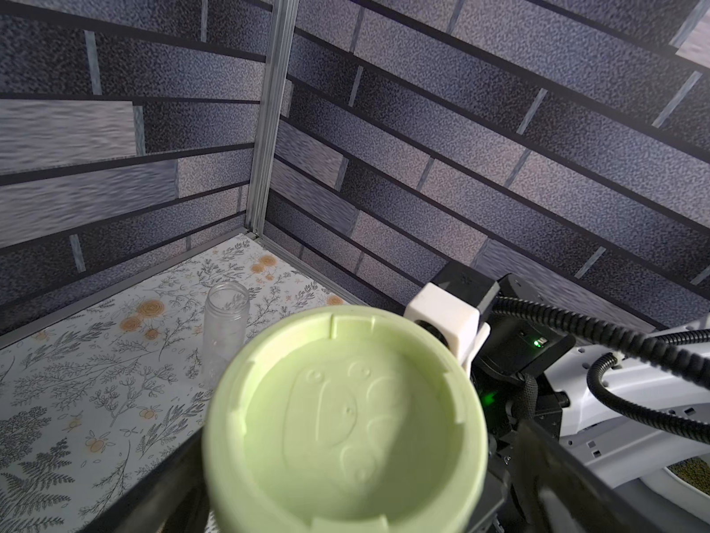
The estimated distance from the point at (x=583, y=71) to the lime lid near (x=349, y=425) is 0.61 metres.
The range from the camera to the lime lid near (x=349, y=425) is 0.08 metres.
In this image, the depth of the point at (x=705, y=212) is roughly 0.45 metres.
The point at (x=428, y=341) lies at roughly 0.10 metres from the camera.
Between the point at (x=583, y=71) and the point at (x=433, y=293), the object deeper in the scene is the point at (x=583, y=71).
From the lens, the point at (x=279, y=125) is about 0.73 metres away.
